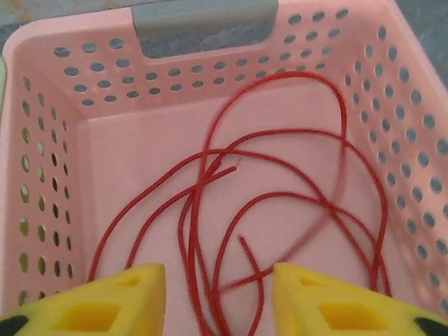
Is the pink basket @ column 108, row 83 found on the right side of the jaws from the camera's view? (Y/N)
N.
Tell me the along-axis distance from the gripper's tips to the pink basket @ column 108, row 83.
That'd be 147 millimeters.
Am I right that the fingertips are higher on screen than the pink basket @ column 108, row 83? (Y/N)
N.
